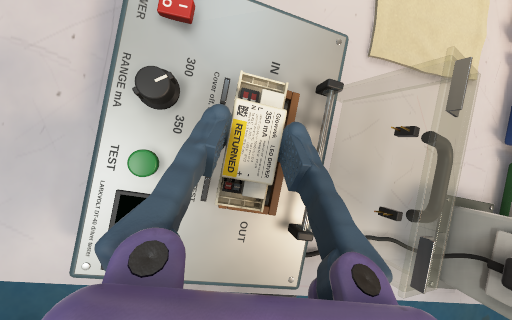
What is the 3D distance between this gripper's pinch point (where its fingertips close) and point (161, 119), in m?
0.082

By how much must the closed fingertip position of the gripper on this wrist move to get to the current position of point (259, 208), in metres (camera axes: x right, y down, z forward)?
(0.003, 0.054, 0.013)

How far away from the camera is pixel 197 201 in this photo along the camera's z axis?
171 mm

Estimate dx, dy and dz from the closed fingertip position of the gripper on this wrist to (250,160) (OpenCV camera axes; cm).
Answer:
(-0.3, 1.8, -0.6)

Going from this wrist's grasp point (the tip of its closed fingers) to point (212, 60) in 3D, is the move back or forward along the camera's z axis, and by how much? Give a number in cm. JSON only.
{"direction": "forward", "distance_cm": 3.4}

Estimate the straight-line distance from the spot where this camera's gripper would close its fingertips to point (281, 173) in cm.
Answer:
5.8

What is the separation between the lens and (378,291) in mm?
60

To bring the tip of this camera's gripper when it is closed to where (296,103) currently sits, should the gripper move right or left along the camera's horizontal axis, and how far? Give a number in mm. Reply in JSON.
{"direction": "right", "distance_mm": 37}

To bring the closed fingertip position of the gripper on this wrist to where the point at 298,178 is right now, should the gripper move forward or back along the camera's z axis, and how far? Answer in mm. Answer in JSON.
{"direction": "back", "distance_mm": 25}

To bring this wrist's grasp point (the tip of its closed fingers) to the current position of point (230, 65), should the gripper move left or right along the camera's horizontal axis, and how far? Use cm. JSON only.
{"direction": "left", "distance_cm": 2.1}

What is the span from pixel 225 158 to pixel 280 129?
0.040 metres

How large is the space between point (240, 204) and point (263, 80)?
9.2 cm

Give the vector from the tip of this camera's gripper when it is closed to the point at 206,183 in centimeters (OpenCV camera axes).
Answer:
(-4.1, 3.8, 3.3)

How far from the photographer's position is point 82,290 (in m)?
0.037

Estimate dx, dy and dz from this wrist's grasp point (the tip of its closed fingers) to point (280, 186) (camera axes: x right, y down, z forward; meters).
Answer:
(0.022, 0.041, 0.044)

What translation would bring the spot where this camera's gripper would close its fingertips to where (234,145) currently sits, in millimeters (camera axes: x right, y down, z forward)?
(-13, 9, -8)

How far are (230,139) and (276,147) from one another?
30 mm

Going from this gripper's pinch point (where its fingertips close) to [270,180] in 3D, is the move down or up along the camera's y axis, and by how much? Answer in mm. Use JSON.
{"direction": "down", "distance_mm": 31}

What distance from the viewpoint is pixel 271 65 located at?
179 millimetres

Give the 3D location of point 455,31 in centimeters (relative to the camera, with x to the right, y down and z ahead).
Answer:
(30.4, -19.6, 30.5)
